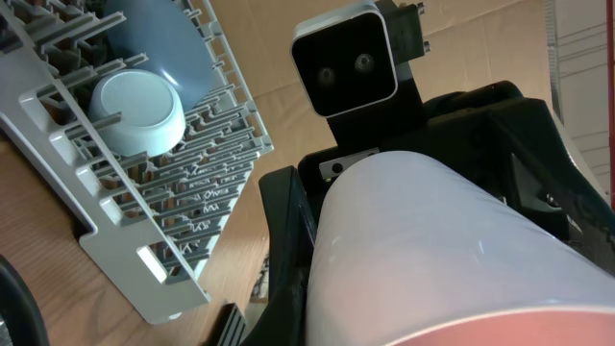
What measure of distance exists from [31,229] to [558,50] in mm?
3771

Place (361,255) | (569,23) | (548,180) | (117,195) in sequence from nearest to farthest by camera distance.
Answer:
1. (361,255)
2. (548,180)
3. (117,195)
4. (569,23)

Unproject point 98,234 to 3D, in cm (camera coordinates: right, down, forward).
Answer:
(-24.1, 7.0, 35.3)

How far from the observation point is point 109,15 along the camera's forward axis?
43.0cm

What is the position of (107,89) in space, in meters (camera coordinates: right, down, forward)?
(-0.243, -0.100, 0.371)

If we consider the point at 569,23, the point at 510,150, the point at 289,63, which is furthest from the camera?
the point at 569,23

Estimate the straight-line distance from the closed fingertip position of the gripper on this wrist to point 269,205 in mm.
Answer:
54

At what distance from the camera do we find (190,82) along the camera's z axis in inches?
19.70

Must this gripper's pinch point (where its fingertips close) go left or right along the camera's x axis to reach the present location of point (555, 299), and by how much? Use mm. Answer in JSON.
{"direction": "right", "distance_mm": 34}

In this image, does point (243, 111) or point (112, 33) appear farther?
point (243, 111)

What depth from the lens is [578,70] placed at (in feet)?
9.379

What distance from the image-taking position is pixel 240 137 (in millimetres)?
732

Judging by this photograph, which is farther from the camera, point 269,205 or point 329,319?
point 269,205

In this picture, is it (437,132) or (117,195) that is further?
(117,195)

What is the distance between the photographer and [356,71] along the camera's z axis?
0.465 feet

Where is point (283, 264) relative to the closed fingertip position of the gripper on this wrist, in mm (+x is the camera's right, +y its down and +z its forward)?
(-8, -1, 18)

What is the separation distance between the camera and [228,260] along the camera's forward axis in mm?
659

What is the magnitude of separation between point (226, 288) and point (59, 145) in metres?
0.417

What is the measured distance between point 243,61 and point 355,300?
2.606ft

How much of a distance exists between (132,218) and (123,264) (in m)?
0.069

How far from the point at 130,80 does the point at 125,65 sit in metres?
0.018

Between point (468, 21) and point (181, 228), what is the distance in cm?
70.4

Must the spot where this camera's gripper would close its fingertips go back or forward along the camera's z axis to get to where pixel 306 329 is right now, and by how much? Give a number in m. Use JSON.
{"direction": "back", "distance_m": 0.028}

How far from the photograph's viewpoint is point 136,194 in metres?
0.333

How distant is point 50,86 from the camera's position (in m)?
0.280

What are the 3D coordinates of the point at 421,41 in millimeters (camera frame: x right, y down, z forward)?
(50, -59, 140)

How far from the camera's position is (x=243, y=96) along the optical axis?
77.5 cm
